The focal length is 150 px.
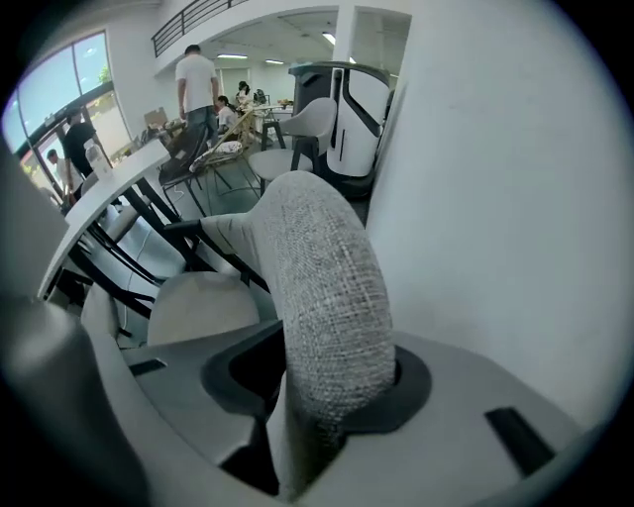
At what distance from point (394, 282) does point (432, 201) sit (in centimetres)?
20.7

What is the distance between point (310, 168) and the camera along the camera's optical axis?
0.824 meters

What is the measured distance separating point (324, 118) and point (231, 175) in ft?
4.433

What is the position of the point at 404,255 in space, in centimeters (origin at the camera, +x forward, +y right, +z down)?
(33.7, 21.2, 1.1)

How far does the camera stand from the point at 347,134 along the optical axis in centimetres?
88.7

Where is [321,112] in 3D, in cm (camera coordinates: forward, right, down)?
(70.3, 2.1, -82.7)

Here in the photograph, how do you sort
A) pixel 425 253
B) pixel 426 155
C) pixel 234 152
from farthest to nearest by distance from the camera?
1. pixel 234 152
2. pixel 426 155
3. pixel 425 253

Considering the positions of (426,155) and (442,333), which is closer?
(442,333)

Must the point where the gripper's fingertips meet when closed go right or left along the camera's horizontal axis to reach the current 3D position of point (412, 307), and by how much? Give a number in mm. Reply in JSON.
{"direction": "right", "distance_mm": 179}

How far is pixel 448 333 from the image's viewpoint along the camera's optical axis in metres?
0.137

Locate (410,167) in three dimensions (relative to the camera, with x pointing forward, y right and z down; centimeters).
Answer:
(41.6, 30.9, -27.9)

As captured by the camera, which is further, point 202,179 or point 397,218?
point 202,179

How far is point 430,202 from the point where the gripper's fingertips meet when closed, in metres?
0.331

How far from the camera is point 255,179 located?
1476 mm

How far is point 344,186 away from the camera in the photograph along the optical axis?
1201 millimetres

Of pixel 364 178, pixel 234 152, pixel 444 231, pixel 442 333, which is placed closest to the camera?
pixel 442 333

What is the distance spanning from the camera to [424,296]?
215 mm

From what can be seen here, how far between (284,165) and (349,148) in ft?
1.713

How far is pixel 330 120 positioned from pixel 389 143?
499 millimetres

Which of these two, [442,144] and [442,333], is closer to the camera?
[442,333]

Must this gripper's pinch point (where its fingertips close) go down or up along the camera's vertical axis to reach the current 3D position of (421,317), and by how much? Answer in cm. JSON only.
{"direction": "down", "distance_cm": 5.4}

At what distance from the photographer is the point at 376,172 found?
115.4 centimetres

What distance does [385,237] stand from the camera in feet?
1.732

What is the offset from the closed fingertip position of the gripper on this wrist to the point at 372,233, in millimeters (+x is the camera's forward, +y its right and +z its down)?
(656, 298, -149)

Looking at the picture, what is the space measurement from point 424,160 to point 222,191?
65.70 inches

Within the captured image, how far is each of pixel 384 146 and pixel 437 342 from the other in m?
1.371

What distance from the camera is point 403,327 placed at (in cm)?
24.0
